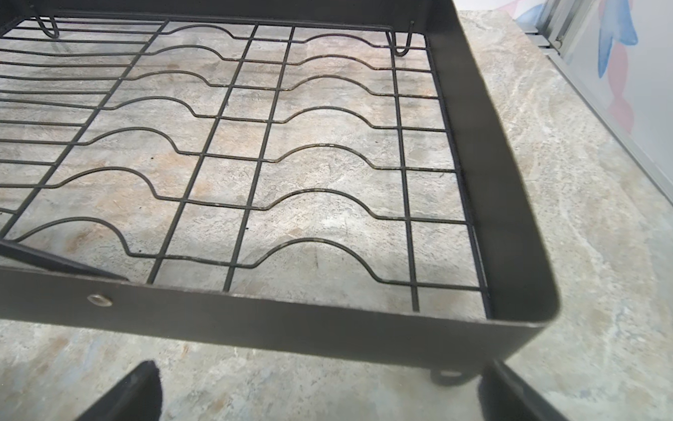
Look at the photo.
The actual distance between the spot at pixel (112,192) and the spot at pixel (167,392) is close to 16.8 centimeters.
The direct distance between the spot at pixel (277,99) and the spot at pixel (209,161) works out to 8.3 centimeters.
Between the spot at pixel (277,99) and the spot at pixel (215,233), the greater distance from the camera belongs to the spot at pixel (277,99).
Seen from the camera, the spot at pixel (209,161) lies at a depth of 22.4 centimeters.
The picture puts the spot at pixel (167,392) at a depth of 8.4 centimeters.
